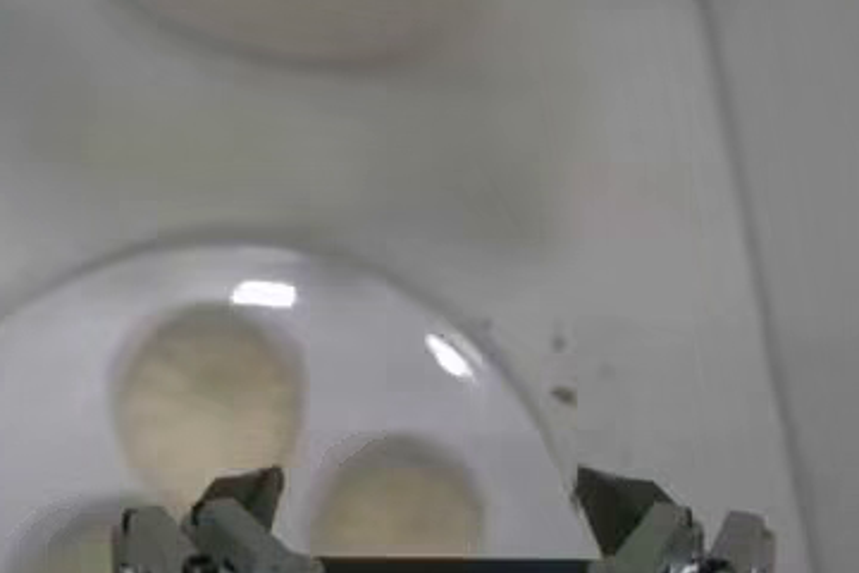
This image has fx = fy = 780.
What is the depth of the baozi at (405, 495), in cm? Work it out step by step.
Actual span ~ 7.6 cm
Endpoints: (320, 495), (480, 495)
Span in pixels = 480 - 320 = 160 px
Distance from the camera = focal length * actual span / span in pixels = 780 * 7.6 / 160 = 37.0 cm
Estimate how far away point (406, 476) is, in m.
0.36
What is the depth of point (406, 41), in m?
0.41
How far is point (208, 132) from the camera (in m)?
0.37
